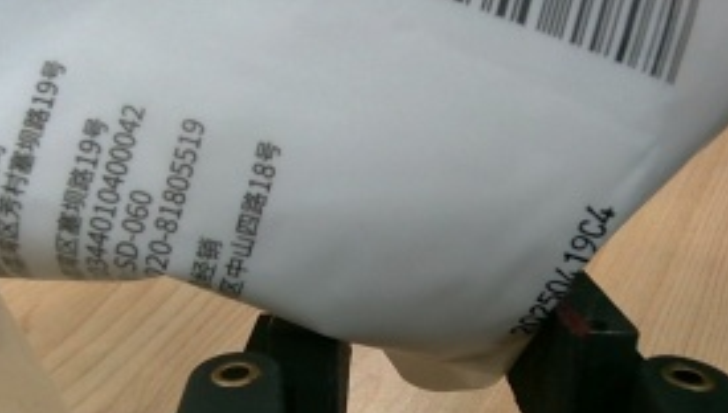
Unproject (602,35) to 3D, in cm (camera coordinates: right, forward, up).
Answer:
(2.4, 6.0, 1.7)

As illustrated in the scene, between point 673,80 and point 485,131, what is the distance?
0.021 metres

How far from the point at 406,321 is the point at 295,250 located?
0.056 ft

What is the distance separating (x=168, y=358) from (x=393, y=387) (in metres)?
0.080

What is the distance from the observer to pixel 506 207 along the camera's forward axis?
62 millimetres

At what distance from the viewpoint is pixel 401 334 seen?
0.228ft

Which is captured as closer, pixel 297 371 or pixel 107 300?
pixel 297 371

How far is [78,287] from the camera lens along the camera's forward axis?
0.232 m

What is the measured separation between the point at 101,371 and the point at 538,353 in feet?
0.548

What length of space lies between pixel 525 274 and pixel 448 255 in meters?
0.010

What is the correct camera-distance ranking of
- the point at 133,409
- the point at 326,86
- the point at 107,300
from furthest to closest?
the point at 107,300
the point at 133,409
the point at 326,86

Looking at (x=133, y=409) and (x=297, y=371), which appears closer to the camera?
(x=297, y=371)

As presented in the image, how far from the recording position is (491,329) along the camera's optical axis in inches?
2.80

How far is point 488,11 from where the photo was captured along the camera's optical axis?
5.9cm

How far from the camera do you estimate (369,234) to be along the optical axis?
0.061 m

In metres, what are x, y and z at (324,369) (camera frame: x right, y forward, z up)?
(-0.005, 0.072, -0.021)

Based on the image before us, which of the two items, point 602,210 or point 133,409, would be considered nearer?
point 602,210

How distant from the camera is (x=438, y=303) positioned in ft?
0.217

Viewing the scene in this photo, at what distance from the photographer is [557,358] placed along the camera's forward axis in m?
0.075

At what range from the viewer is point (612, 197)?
0.063m

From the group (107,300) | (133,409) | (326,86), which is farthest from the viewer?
(107,300)

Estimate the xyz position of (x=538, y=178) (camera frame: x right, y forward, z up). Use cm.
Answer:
(1.9, 6.2, 0.3)

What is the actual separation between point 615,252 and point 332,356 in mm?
201
